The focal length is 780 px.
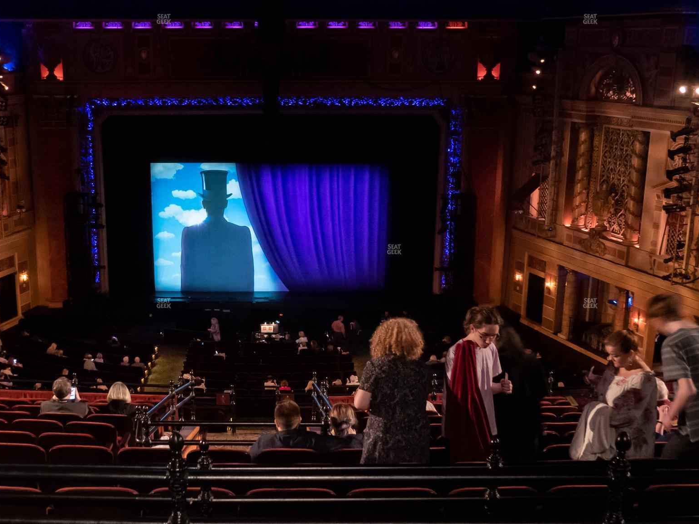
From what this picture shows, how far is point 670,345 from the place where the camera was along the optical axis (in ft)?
15.6

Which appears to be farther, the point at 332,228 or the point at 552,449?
the point at 332,228

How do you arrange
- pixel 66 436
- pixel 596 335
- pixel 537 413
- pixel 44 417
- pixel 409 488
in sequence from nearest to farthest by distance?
pixel 409 488 → pixel 537 413 → pixel 66 436 → pixel 44 417 → pixel 596 335

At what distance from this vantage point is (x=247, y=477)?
3032 millimetres

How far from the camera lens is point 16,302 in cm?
2254

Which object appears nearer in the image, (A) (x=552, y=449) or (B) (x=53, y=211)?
(A) (x=552, y=449)

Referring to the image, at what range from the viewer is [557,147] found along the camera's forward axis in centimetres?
2171

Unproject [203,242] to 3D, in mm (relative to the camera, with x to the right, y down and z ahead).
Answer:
(-4626, -610, 24333)

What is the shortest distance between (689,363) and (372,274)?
20.6m

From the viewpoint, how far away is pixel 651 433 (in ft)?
17.0

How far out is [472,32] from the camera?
74.2 ft

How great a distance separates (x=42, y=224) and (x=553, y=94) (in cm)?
1528

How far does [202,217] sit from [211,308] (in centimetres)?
298

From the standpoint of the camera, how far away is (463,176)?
23814 millimetres

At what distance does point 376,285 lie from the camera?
83.0 ft

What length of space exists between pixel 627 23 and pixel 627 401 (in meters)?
16.5

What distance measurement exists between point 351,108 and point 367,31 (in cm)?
222

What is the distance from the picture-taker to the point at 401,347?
4840mm

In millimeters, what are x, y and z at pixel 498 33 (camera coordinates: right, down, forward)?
(4203, -6496, 22670)

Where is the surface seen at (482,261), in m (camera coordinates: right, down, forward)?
(4.03, -0.01, 24.30)

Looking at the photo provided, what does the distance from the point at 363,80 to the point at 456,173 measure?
3.93 metres

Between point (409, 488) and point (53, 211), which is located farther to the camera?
point (53, 211)

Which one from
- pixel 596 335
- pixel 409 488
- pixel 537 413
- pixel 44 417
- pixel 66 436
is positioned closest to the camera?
pixel 409 488
